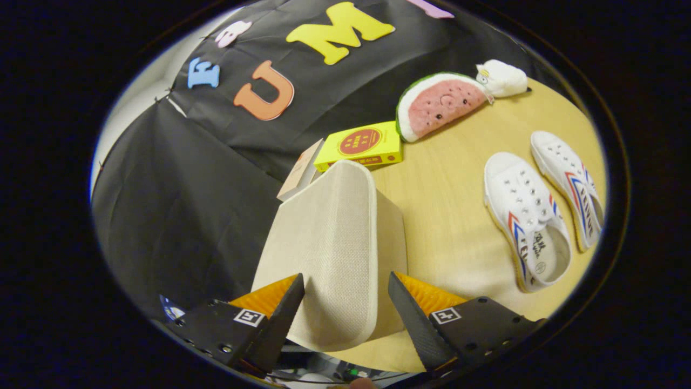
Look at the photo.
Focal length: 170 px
Q: is the yellow book @ (362,146) closer than 90 centimetres to the camera
A: yep
Q: Determine the distance from the yellow book @ (362,146) to point (477,106).
A: about 35.8 centimetres
Q: Which sits in front relative to the camera, the wooden table @ (448,189) or point (236,253)?
A: the wooden table @ (448,189)
Q: camera to the watermelon plush @ (440,102) distance pls
A: about 30.7 centimetres
Q: I want the one farther from the camera, point (303,85) or point (443,119).
A: point (303,85)
Q: Calculate the distance from the wooden table @ (448,189) to the watermelon plush @ (440,102).
A: about 24.3 centimetres
Q: Can you see whether point (477,106) or point (386,125) is farther from the camera?
A: point (386,125)
